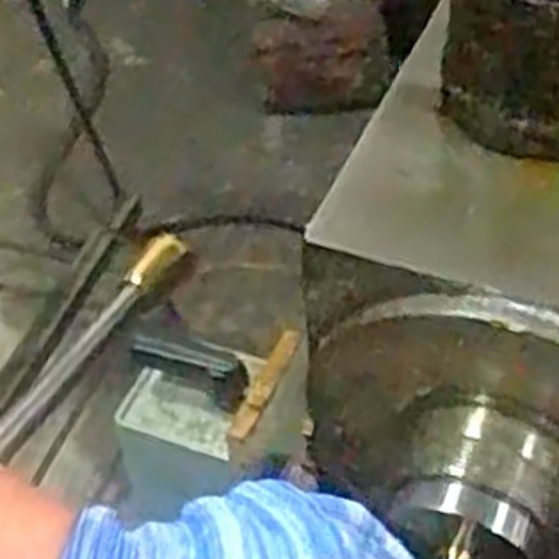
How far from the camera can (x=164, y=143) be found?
2231mm

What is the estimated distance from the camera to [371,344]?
39.4 centimetres

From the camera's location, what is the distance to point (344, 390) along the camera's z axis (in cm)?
40.5

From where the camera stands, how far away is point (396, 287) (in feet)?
1.234

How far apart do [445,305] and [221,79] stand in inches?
71.94

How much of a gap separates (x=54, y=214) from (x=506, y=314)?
161.2 cm

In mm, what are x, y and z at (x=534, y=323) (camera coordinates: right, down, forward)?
(82, 14, 348)

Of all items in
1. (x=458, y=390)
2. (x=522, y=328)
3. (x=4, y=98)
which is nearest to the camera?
(x=522, y=328)

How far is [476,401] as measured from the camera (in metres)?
0.379

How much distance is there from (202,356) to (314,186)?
1.386 m

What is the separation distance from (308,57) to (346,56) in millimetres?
83

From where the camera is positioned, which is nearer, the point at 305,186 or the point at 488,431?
the point at 488,431

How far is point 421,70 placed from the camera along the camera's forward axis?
420 mm

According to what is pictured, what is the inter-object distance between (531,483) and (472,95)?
0.139 metres

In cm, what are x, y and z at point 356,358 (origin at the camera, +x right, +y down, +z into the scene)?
(2.8, 2.9, 39.9)

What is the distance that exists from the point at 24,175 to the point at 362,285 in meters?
1.593

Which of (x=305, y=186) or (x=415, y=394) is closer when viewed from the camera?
(x=415, y=394)

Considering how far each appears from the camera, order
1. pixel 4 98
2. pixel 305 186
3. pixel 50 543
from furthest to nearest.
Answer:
pixel 305 186
pixel 4 98
pixel 50 543

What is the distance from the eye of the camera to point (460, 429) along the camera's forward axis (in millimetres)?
376

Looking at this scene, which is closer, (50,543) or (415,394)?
(50,543)

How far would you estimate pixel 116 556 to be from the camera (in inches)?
11.87

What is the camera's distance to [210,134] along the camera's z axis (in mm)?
2177

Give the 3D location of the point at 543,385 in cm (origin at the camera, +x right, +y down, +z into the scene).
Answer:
(9.0, 3.6, 36.8)
